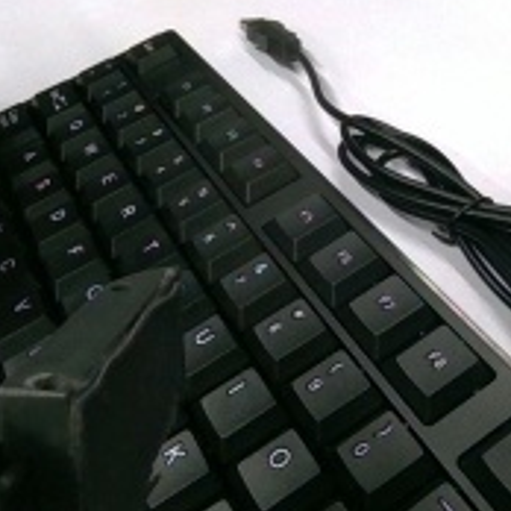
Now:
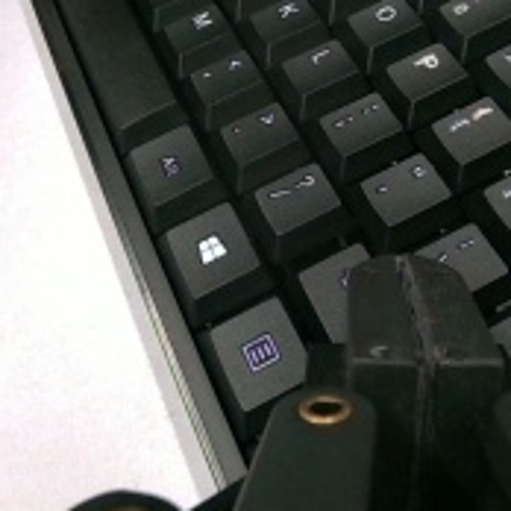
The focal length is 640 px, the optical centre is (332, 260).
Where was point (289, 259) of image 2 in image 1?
out of view
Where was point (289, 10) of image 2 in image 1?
[176, 454]
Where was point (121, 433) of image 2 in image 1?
out of view
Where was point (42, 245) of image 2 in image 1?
out of view
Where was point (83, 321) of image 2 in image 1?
out of view
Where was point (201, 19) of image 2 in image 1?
hidden
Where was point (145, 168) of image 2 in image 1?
out of view
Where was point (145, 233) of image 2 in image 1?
out of view
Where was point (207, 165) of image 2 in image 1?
out of view
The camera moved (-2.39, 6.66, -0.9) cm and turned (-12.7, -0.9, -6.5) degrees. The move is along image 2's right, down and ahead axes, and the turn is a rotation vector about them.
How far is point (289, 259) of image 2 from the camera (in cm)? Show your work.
Same point in image 1: out of view, so can't triangulate
Depth ≈ 12.6 cm
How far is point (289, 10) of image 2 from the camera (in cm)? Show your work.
Same point in image 1: (176, 454)
Lens distortion: small
Corrected for the turn = (176, 454) rotated by (12.7, 0.9, 6.5) degrees = (180, 289)
Shift in y = 289 - 10 = 279 px
Pixels from centre = 289 - 260 = 29 px
Depth = (focal length * move down - pixels from centre * move ahead) / shift = (640 * 6.66 - 29 * (-0.9)) / 279 = (4262.4 - (-26.1)) / 279 = 4288.5 / 279 = 15.4 cm
